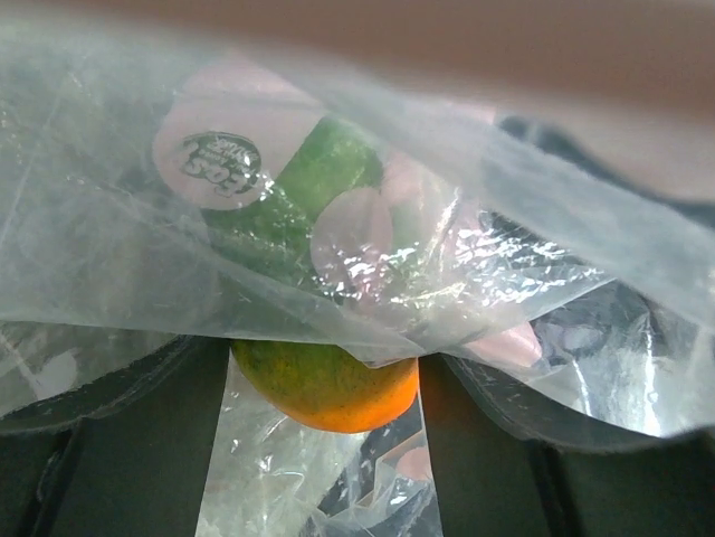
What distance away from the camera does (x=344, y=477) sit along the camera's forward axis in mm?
241

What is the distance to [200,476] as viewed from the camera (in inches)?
4.60

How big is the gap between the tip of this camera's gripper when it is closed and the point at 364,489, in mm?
145

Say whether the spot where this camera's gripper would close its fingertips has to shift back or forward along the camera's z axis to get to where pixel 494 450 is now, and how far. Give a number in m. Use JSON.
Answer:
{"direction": "back", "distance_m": 0.075}

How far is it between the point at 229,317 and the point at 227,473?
82 mm

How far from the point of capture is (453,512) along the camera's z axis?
99mm

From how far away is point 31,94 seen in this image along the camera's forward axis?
12.3 cm

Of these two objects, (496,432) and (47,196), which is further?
(47,196)

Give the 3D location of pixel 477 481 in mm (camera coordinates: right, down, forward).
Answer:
(21, 36, 82)

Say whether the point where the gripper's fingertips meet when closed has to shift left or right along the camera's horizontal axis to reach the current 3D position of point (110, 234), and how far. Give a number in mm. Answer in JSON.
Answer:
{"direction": "left", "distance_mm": 62}

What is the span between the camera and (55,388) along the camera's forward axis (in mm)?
132

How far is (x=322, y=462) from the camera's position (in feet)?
0.744

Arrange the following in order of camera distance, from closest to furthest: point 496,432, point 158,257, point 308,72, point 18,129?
point 496,432, point 18,129, point 158,257, point 308,72

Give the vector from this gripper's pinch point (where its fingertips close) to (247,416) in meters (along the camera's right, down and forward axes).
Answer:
(-0.034, 0.040, 0.040)

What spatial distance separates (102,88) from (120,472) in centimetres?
10.7

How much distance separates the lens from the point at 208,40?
0.502ft

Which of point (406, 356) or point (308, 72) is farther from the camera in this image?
point (308, 72)

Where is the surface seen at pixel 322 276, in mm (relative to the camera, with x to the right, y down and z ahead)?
(-10, 2, 133)

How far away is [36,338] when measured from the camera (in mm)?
128

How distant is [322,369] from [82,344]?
7.2 cm

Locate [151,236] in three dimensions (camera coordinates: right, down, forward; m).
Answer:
(-0.062, -0.009, 0.142)

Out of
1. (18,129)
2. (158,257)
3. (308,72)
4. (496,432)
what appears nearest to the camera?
(496,432)

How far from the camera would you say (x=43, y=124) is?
0.409 ft

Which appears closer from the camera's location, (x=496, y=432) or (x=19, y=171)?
(x=496, y=432)

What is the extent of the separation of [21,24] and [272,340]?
10.5 cm

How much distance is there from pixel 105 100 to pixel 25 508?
113 millimetres
